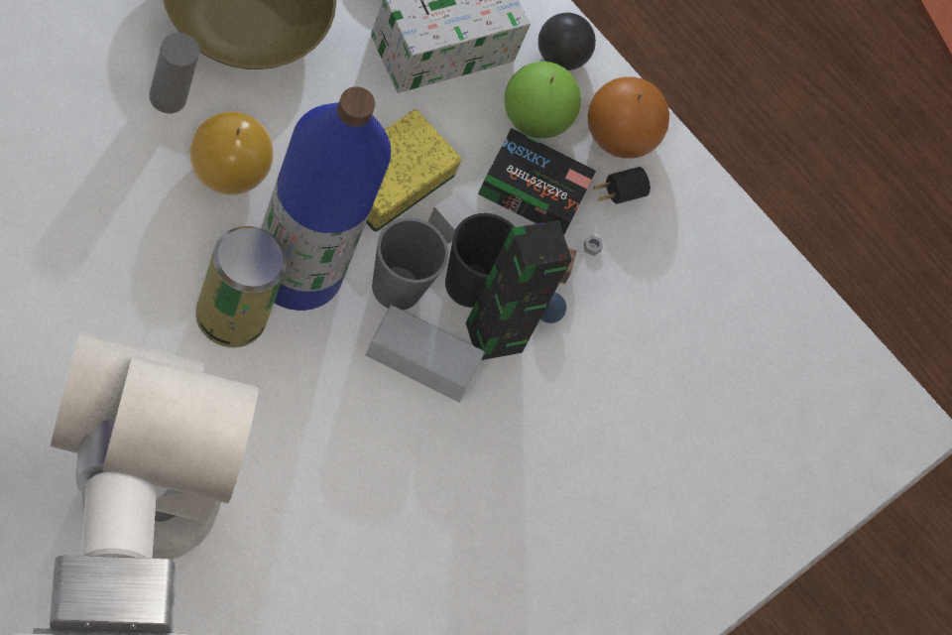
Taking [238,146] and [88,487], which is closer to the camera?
[88,487]

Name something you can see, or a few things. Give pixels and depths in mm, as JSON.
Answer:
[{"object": "nut", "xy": [594, 241], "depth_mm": 2939}, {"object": "charger", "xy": [626, 186], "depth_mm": 2947}]

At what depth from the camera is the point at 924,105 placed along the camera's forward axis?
398.3cm

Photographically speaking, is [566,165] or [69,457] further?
[566,165]

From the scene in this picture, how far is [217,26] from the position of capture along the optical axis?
9.688ft

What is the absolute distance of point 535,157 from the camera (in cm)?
293.7

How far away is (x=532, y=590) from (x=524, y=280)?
0.285 metres

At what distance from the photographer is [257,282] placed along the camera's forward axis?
2707 millimetres

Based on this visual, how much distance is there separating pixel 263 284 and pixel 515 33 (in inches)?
16.33

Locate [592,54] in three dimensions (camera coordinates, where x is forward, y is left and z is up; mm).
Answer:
(2999, -114, 258)

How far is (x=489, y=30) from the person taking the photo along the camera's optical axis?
2.937 m

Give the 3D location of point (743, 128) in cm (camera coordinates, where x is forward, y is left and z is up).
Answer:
(390.6, -34.1, 24.1)

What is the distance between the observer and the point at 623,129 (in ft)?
9.626

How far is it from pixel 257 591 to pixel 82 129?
0.484m

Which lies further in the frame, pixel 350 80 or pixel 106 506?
pixel 350 80

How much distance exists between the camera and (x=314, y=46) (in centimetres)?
292.0

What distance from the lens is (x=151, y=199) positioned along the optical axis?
2.859m

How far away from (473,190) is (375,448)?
29.4 cm
